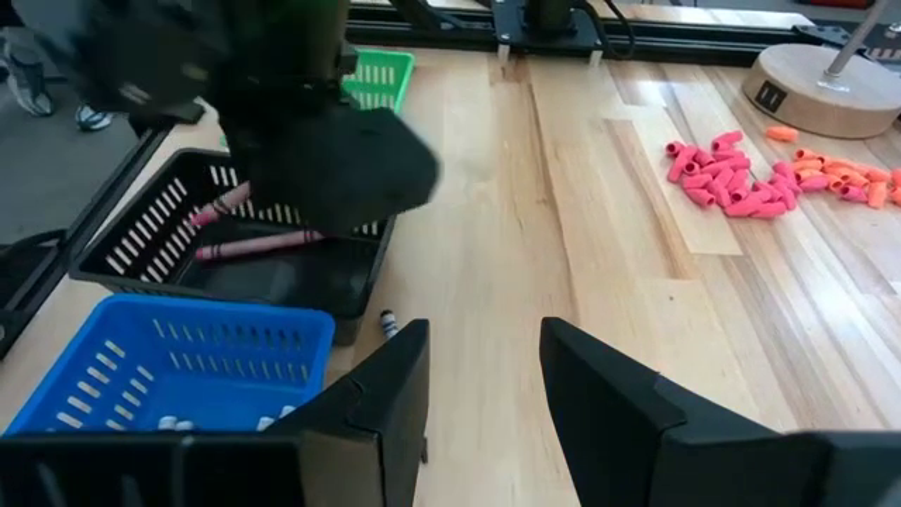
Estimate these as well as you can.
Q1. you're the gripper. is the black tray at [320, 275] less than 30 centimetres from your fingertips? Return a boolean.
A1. True

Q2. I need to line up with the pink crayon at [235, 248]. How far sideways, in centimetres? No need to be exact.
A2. Left 15 centimetres.

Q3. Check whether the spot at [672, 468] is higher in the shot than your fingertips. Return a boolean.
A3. False.

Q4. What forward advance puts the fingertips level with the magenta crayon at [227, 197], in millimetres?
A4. 197 millimetres.

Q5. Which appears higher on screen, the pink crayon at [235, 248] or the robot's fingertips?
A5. The pink crayon at [235, 248].

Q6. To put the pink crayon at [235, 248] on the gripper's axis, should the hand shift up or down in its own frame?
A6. Down.

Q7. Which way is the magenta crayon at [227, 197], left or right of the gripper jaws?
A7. Left.

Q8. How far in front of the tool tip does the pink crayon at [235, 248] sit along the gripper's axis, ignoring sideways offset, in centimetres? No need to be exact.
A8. 19 centimetres.

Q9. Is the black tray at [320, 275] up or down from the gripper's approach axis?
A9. Down.

